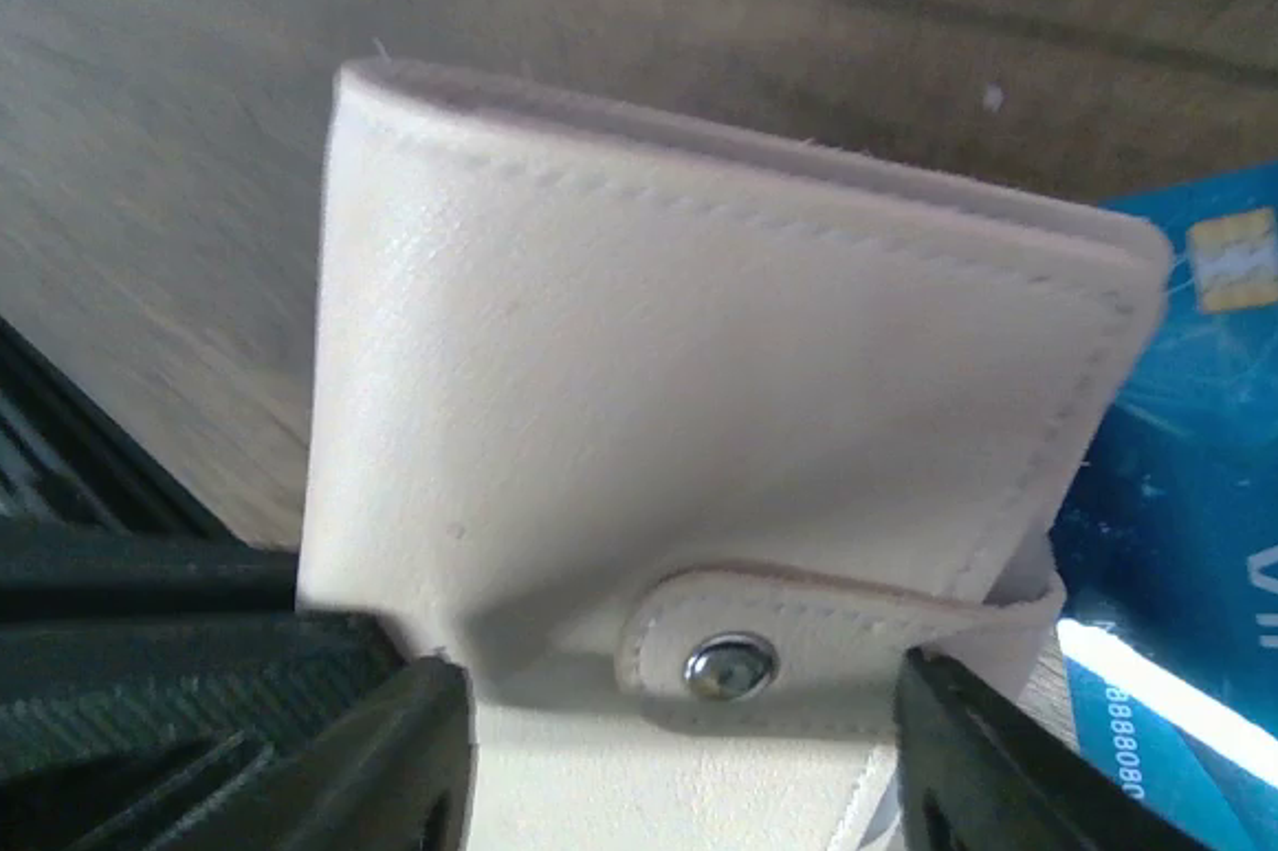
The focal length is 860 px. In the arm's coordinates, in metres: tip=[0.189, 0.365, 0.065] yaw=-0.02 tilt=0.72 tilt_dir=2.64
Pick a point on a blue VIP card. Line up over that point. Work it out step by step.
Blue VIP card: pixel (1215, 539)
Going straight down, the gripper lands at: (685, 707)
Gap right in the image ~ 0.044 m
Gap up in the image ~ 0.015 m
Image right, in the arm's axes = (cos(yaw), sin(yaw)) = (cos(-0.02), sin(-0.02)) = (1.000, -0.020)
Image up, in the arm's axes = (-sin(yaw), cos(yaw)) = (0.020, 1.000)
Move = gap right * image right + gap up * image up = 0.044 * (1.000, -0.020) + 0.015 * (0.020, 1.000) = (0.044, 0.014) m
Target = tip + move = (0.189, 0.365) + (0.044, 0.014) = (0.233, 0.379) m
Length of the move = sqrt(0.044**2 + 0.014**2) = 0.046 m
Already lined up (within 0.02 m)? 0.046 >= 0.02, so no
